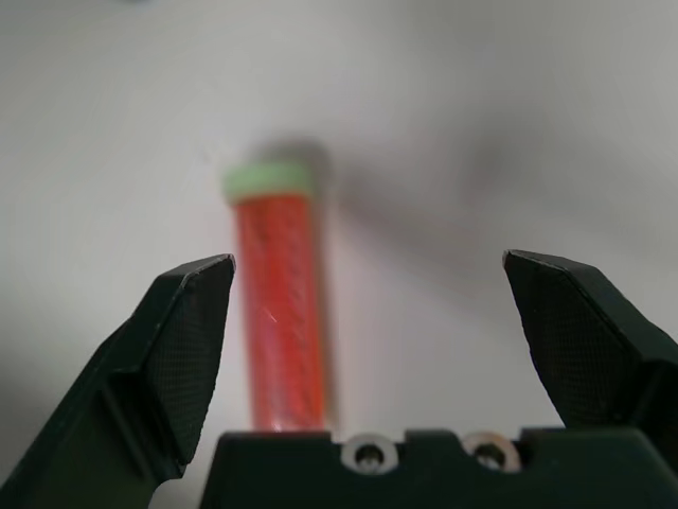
Given the tube at <282, 308> and the surface at <248, 445>, return the one farther from the camera. -> The tube at <282, 308> is the more distant one.
Guess how far the surface at <313, 265> is from the lens. -> Roughly 16.3 cm.
Estimate the distance that separates the surface at <248, 445> and the tube at <282, 308>. -> Best guess: 10.3 cm.
Please tell me the depth of the surface at <323, 381> as seen from the camera. -> The camera is 16.3 cm from the surface at <323, 381>.
what is distance of the surface at <171, 468> to the camera -> Estimated at 6.9 cm.
Ranking the surface at <355, 287> and the surface at <160, 358> by distance from the camera, which comes out farther? -> Looks like the surface at <355, 287>.
